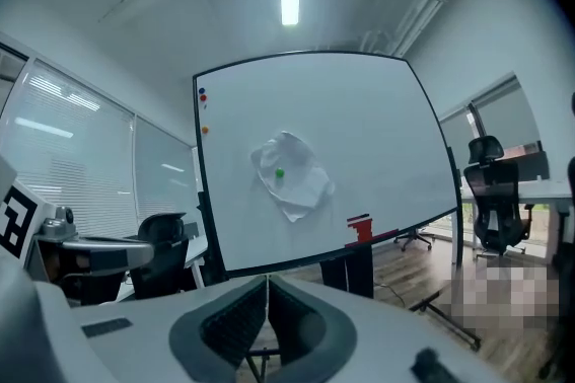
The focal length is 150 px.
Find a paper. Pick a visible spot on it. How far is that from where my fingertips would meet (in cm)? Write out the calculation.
Where the fingertips would meet: pixel (257, 272), depth ≈ 10.7 cm
Paper: pixel (303, 185), depth ≈ 52.0 cm
Forward = object depth − fingertip depth = 52.0 − 10.7 = 41.3 cm
Right of the fingertips ≈ 13.3 cm
Down from the fingertips ≈ -10.5 cm
Distance = √(forward² + right² + down²) = √(41.3² + 13.3² + (-10.5)²) = 44.6 cm
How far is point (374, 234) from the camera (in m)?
0.504
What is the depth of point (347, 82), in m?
0.522
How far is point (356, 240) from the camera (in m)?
0.508
